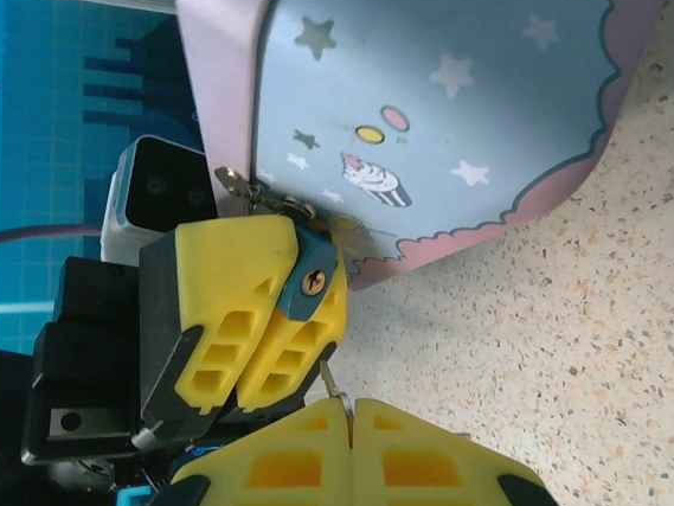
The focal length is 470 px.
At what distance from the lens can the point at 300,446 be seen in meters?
0.072

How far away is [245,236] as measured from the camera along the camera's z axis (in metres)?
0.133

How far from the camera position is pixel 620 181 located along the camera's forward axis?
158 mm

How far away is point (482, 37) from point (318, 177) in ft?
0.175

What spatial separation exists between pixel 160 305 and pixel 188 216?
0.073 meters

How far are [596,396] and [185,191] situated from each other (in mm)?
184

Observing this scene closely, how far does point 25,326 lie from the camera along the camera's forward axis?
0.668m

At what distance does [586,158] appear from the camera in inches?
3.06

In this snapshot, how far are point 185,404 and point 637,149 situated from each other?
16.8cm

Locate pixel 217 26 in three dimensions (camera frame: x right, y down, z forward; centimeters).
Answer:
(-1.9, -3.7, 7.5)

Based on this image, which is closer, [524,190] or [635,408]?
[524,190]

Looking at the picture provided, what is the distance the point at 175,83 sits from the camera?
29.80 inches

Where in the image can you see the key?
(331, 383)

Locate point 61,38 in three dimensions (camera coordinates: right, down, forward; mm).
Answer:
(-422, -328, 708)

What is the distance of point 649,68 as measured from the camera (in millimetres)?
147

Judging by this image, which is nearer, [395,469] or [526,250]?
[395,469]

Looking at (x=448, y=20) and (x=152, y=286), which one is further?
(x=152, y=286)

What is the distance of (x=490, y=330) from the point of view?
0.226 meters

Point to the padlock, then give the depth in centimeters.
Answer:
[309,280], 13.2 centimeters
